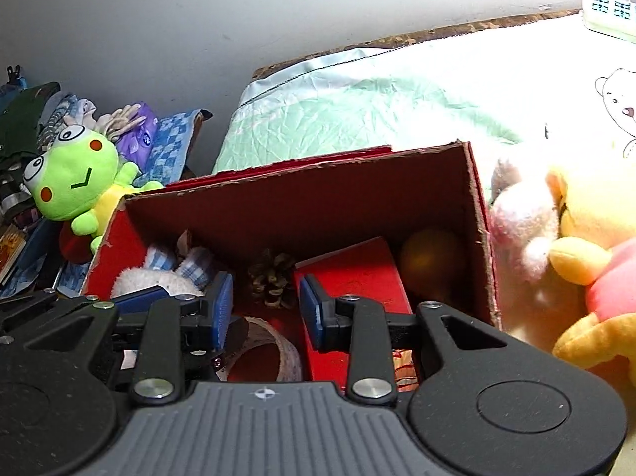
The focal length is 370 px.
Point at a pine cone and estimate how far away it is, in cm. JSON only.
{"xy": [271, 276], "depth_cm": 31.0}
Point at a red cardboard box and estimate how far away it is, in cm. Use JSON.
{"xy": [307, 195], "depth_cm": 27.3}
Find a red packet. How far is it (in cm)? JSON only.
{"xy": [360, 280], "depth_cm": 27.1}
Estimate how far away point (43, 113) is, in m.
0.62
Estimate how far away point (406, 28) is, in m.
0.56
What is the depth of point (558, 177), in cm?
21.1
